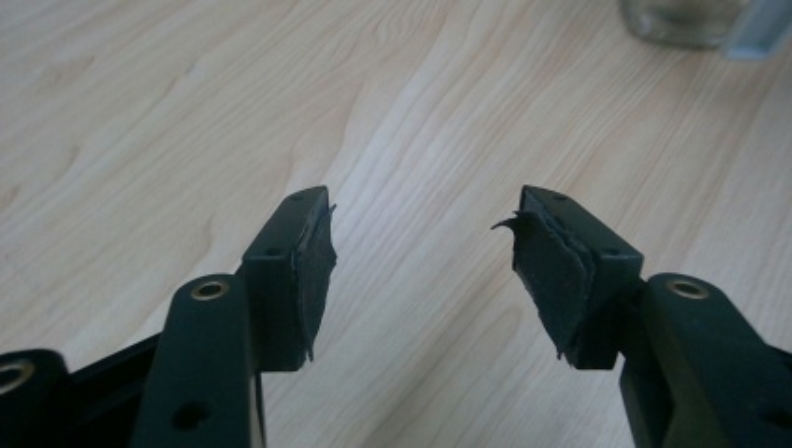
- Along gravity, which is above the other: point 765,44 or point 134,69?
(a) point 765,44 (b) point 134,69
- (a)
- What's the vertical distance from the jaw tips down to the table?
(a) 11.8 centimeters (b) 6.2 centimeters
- (b)
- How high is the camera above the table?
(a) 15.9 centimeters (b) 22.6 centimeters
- (a)
